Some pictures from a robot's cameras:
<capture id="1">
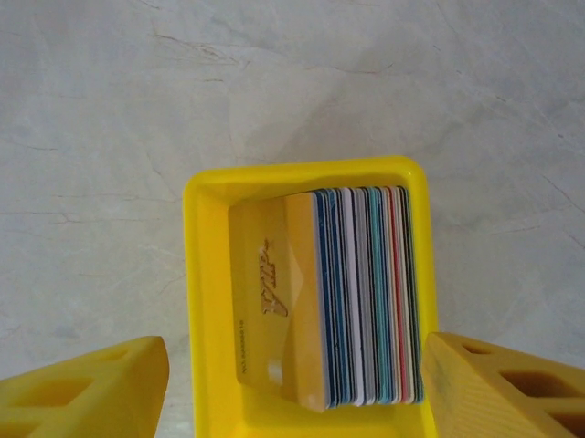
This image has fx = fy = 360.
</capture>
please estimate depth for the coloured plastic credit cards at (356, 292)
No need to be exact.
5 inches
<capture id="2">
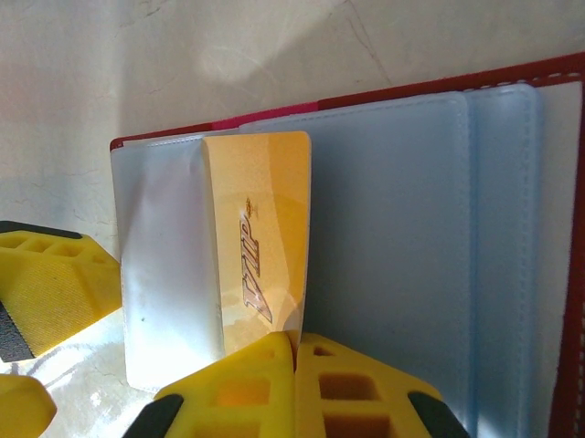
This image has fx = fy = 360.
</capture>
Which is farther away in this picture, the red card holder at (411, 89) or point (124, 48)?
Point (124, 48)
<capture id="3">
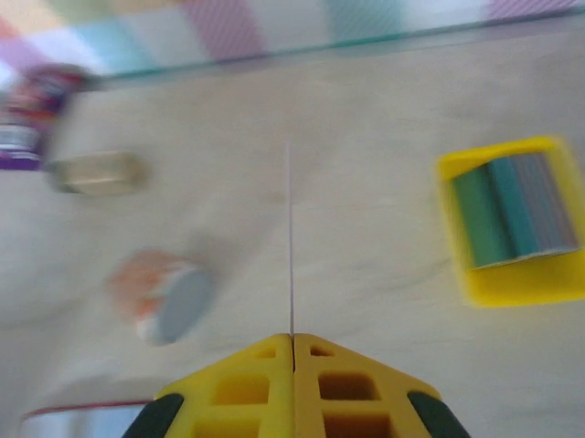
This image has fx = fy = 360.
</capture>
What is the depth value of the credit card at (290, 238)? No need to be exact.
14 inches
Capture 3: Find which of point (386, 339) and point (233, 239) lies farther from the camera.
Point (233, 239)
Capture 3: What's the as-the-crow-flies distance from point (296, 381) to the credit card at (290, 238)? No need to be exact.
12 inches
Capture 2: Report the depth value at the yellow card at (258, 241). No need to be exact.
4 inches
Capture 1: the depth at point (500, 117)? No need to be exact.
7 inches
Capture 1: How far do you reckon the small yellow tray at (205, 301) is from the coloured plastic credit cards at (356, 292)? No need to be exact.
2 inches
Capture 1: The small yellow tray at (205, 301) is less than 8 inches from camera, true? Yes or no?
Yes
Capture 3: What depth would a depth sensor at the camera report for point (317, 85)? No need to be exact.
17 inches
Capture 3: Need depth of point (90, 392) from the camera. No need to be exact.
14 inches
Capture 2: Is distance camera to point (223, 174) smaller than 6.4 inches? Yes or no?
Yes
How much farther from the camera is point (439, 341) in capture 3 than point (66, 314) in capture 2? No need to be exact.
6 inches
